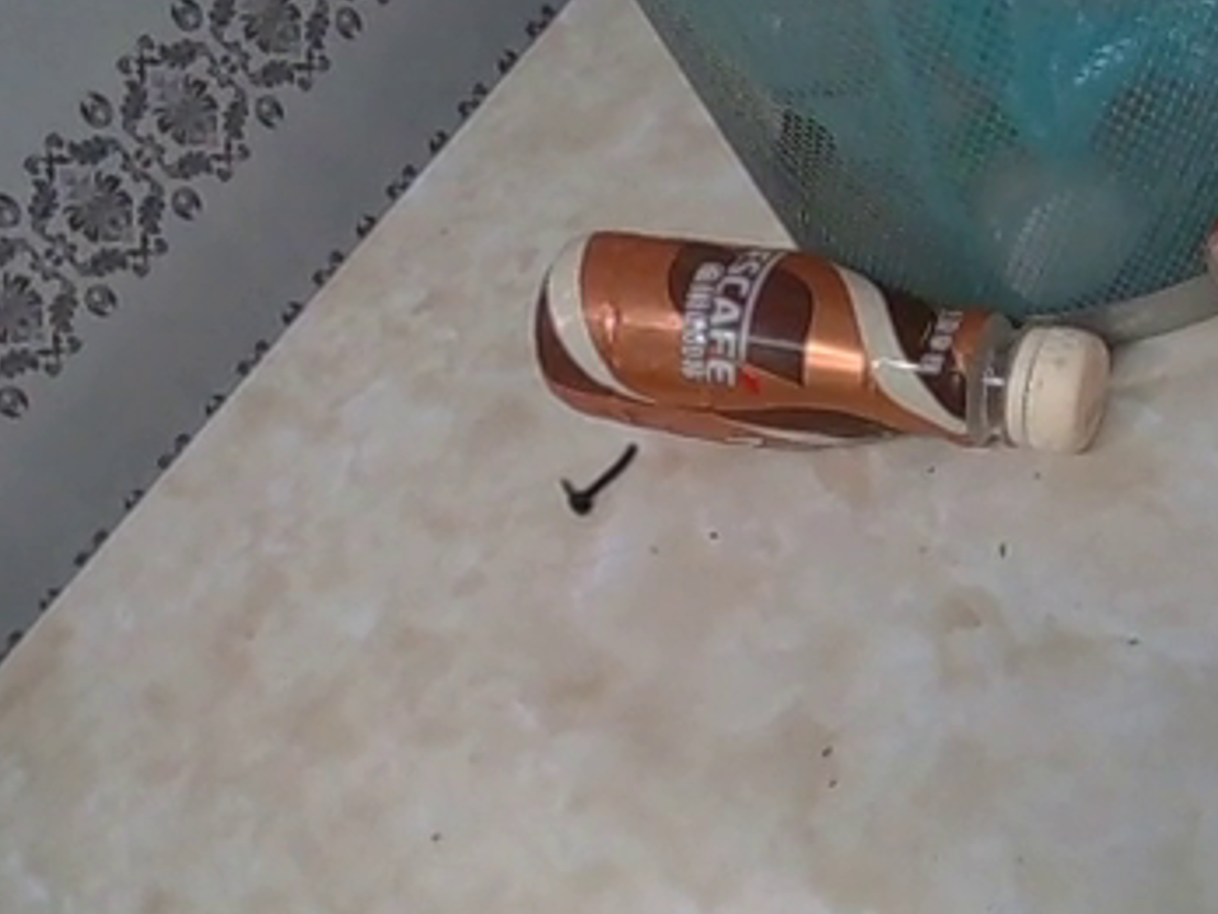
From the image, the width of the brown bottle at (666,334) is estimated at 0.052m.
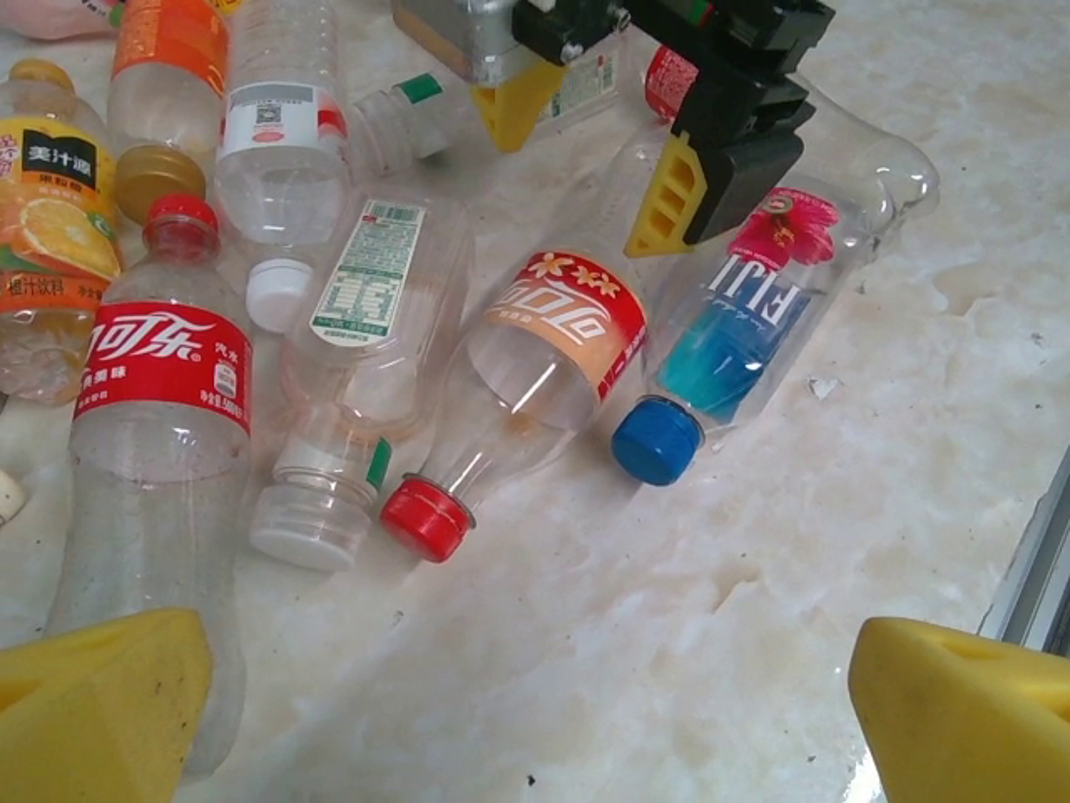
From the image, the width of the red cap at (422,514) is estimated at 0.030m.
